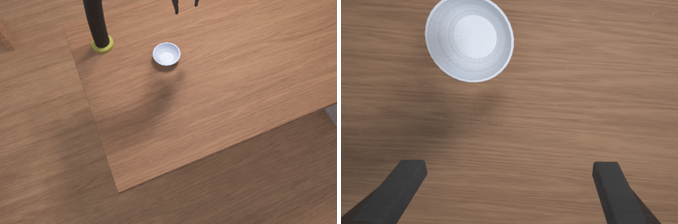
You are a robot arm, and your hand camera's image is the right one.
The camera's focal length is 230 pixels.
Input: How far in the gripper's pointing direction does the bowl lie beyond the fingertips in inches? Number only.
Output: 9.8
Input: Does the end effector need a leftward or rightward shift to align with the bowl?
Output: left
